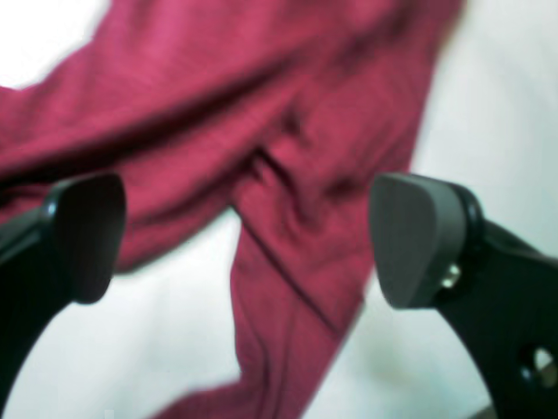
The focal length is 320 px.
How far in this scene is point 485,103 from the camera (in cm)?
28.1

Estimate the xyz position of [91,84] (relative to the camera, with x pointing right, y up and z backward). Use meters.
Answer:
(-0.115, 0.077, -0.185)

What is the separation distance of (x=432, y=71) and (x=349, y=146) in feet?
0.355

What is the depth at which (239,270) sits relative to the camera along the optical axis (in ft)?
0.662

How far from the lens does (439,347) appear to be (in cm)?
23.1

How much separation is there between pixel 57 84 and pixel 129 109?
46 mm

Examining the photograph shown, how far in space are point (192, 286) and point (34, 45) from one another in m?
0.173

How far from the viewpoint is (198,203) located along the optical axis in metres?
0.198

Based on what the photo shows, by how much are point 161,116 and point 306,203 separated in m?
0.108

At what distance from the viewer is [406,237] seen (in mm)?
77

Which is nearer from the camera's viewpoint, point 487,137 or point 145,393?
point 145,393

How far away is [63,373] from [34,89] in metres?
0.163

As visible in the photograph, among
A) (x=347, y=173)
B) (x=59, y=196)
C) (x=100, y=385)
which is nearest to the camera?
(x=59, y=196)

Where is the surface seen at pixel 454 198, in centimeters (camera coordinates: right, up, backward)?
(3.5, 0.2, -6.7)

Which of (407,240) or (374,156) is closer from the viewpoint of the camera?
(407,240)

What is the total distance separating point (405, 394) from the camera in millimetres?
220

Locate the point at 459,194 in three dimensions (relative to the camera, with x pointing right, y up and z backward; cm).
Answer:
(3.7, 0.3, -6.8)

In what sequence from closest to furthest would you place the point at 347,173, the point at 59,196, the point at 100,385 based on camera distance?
the point at 59,196
the point at 100,385
the point at 347,173

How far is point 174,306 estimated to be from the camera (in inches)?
7.25

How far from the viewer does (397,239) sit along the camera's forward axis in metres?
0.081

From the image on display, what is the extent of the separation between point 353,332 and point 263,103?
6.51 inches

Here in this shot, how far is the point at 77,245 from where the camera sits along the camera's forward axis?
6.9cm
